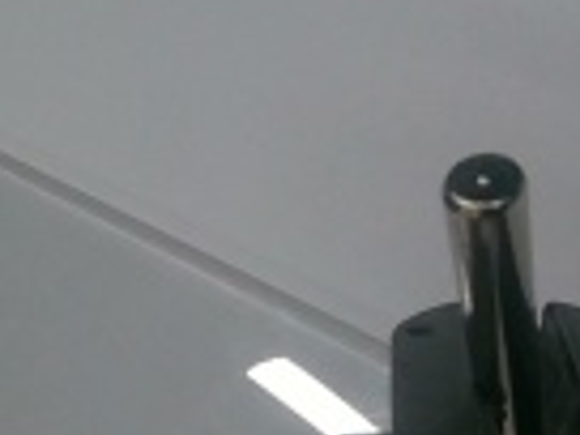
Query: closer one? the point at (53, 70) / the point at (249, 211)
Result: The point at (249, 211)
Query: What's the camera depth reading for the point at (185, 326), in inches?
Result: 6.2 inches
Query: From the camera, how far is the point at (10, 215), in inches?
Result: 7.5 inches
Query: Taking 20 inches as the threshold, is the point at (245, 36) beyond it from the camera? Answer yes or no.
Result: No
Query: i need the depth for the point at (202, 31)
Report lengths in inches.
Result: 7.6 inches
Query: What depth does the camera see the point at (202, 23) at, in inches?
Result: 7.6 inches
